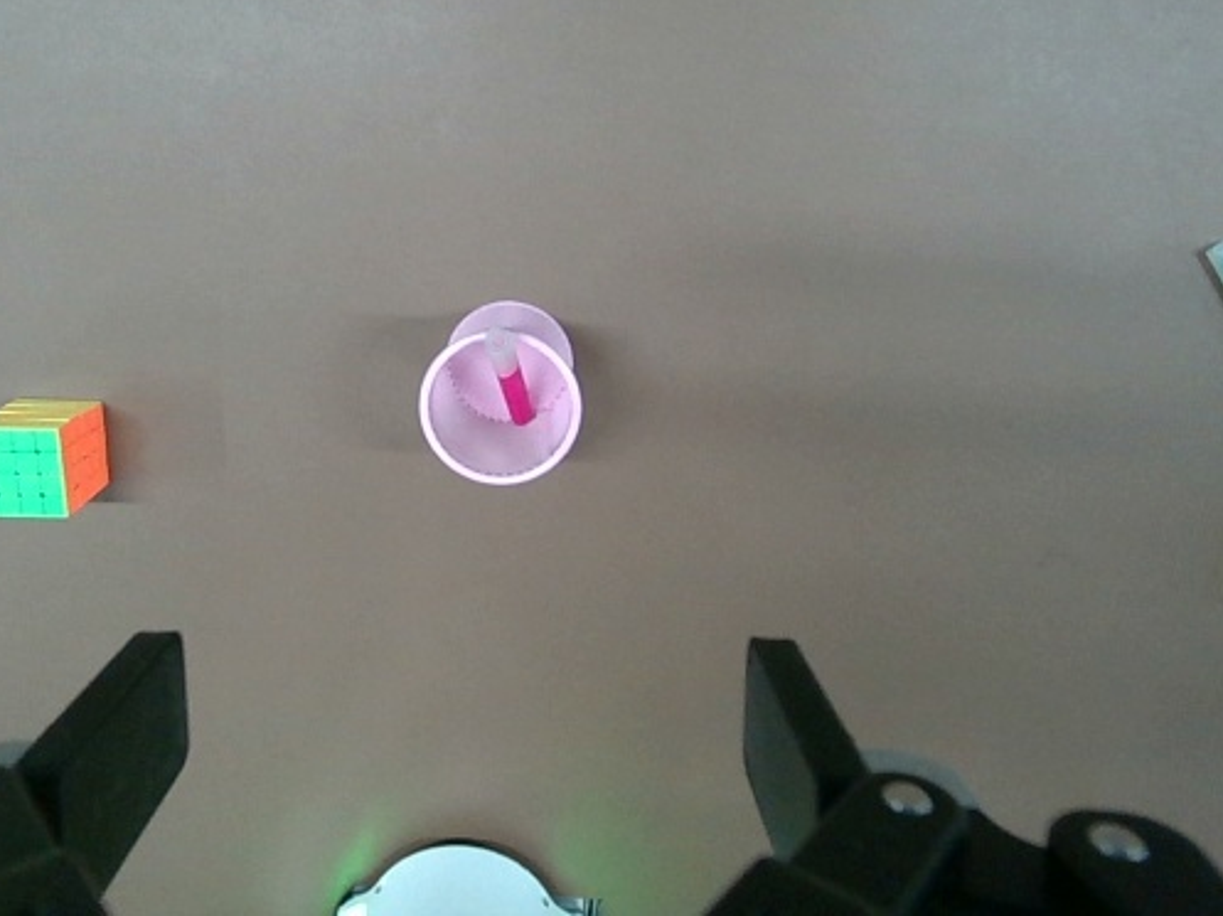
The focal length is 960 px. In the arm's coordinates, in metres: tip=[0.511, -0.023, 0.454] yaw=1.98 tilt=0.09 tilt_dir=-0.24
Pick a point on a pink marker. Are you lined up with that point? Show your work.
Pink marker: pixel (500, 343)
Going straight down, the gripper lands at: (542, 345)
Error right in the image ≈ -0.024 m
Error up in the image ≈ 0.000 m
Image right, in the arm's axes = (cos(yaw), sin(yaw)) = (cos(1.98), sin(1.98)) = (-0.398, 0.917)
Image up, in the arm's axes = (-sin(yaw), cos(yaw)) = (-0.917, -0.398)
Move = error right × image right + error up × image up = -0.024 × (-0.398, 0.917) + 0.000 × (-0.917, -0.398) = (0.010, -0.022) m
Target = tip + move = (0.511, -0.023) + (0.010, -0.022) = (0.521, -0.045) m
Distance to move = √(0.010² + (-0.022)²) = 0.024 m
Lined up (within 0.02 m)? 0.024 ≥ 0.02, so no
